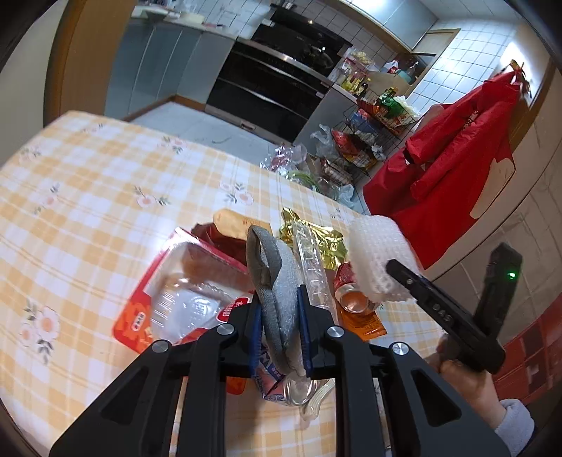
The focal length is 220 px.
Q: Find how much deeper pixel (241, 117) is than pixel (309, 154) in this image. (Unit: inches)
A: roughly 9.0 in
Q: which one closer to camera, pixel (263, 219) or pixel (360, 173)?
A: pixel (263, 219)
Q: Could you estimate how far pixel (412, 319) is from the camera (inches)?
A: roughly 16.7 in
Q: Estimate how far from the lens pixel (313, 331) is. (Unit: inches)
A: roughly 3.2 in
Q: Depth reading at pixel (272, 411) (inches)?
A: roughly 7.1 in
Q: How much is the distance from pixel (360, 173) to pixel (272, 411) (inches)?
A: roughly 59.1 in
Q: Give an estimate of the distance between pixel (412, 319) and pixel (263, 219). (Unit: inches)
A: roughly 16.7 in
